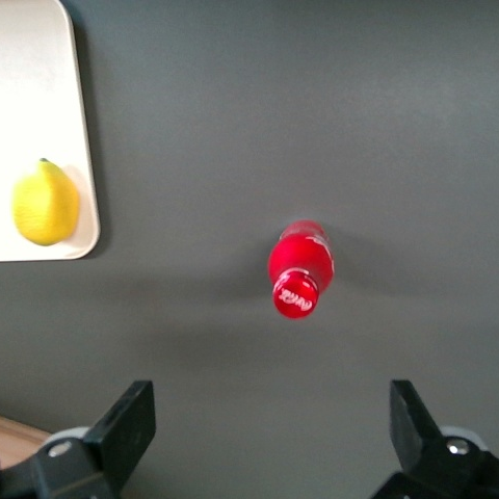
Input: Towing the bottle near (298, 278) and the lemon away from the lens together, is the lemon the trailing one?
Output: no
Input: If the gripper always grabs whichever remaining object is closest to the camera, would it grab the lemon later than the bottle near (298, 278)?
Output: yes
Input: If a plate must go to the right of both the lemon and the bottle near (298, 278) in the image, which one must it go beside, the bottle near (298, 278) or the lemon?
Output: the bottle
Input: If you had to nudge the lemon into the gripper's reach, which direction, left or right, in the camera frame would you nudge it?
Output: right
